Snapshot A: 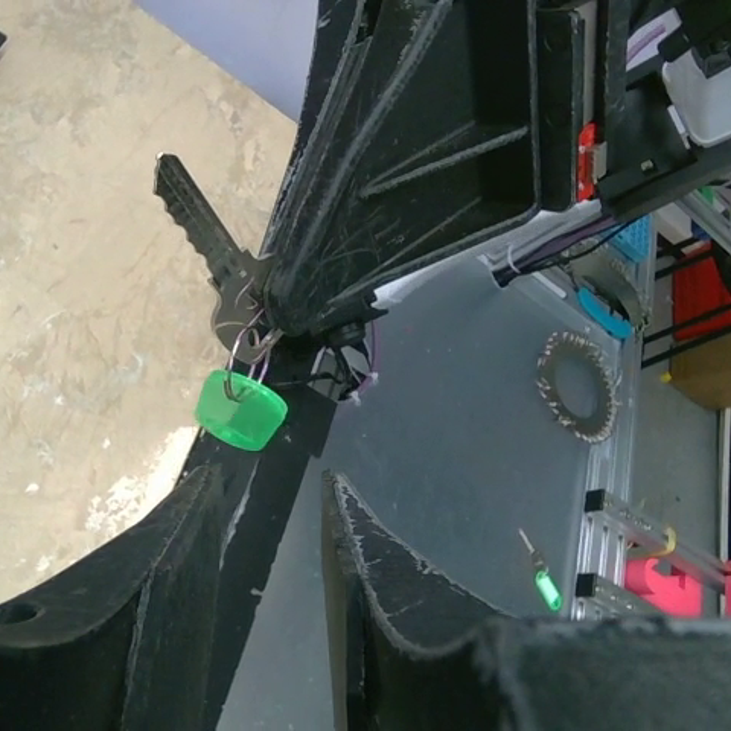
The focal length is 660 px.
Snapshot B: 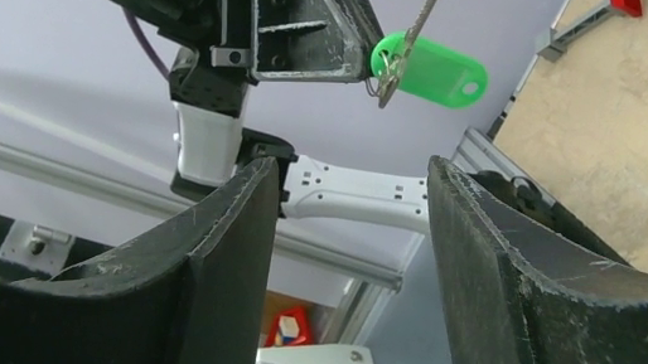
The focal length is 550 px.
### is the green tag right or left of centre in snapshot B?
right

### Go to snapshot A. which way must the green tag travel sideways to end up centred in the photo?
right

